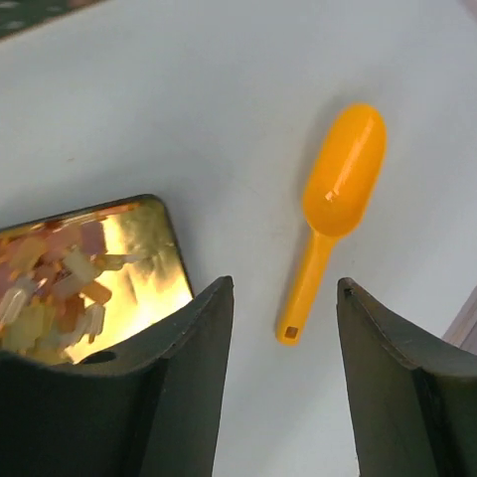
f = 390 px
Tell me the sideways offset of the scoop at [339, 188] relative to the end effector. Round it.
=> right: 2 in
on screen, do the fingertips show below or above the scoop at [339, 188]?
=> below
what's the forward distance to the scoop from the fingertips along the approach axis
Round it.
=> 7 in
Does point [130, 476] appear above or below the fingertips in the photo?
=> below
